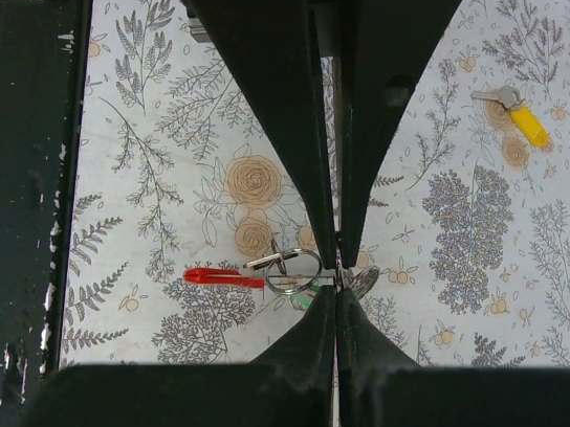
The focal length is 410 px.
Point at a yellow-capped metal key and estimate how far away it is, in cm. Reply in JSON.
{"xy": [508, 96], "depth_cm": 37.4}
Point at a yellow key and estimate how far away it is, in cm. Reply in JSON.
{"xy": [522, 117], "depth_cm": 37.4}
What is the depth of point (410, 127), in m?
0.341
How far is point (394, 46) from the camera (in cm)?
8.5
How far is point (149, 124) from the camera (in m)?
0.278
